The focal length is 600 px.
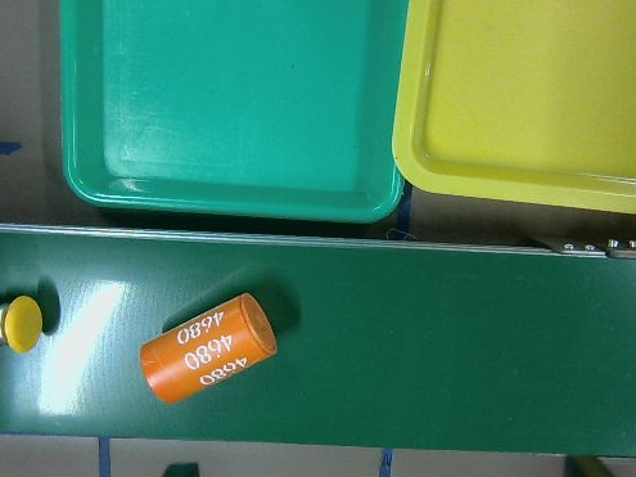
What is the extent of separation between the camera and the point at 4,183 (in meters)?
0.475

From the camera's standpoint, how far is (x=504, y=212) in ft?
1.545

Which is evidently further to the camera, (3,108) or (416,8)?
(3,108)

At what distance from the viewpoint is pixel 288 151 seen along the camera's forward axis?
0.464 m

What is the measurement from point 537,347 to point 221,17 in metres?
0.331

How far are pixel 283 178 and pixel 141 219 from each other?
116 mm

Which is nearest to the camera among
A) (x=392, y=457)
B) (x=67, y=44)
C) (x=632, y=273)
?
(x=632, y=273)

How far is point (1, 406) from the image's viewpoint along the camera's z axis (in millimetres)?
431

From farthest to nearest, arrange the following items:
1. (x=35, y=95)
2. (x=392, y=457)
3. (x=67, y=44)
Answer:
1. (x=392, y=457)
2. (x=35, y=95)
3. (x=67, y=44)

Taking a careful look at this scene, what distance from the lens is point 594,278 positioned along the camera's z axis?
40.7 centimetres

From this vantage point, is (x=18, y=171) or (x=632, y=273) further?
(x=18, y=171)

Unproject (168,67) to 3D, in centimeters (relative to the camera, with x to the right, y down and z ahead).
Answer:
(-11.1, -12.8, 45.5)

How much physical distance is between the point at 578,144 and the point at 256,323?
281 millimetres

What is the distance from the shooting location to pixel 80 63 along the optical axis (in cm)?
43.8

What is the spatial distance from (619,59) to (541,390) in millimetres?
253

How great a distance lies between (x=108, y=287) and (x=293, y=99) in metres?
0.192

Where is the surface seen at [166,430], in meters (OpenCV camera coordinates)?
(-0.110, 0.139, 0.431)

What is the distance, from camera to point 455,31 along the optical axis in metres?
0.446

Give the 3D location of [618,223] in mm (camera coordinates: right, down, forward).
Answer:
(240, -12, 471)

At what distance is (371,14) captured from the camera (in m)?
0.445

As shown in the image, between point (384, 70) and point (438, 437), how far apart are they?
27.3 centimetres

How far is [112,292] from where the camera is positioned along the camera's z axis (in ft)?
1.362
